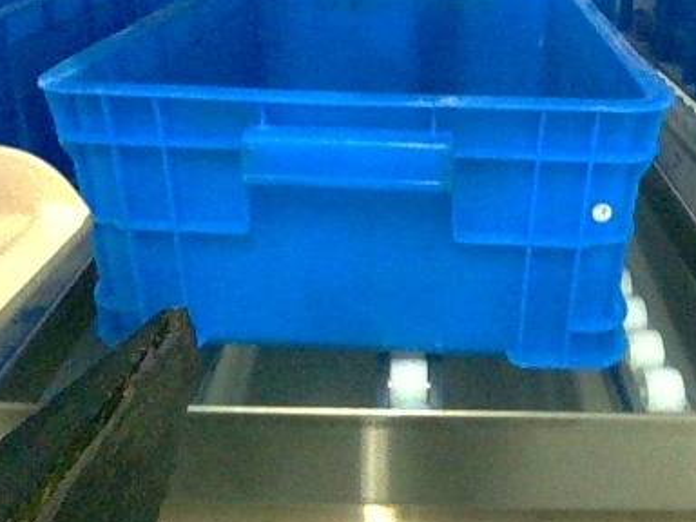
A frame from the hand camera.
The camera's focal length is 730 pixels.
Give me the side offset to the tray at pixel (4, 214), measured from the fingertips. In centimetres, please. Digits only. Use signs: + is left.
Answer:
19.5
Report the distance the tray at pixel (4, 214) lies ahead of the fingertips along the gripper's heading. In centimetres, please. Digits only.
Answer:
18.5
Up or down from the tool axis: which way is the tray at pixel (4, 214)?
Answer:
down
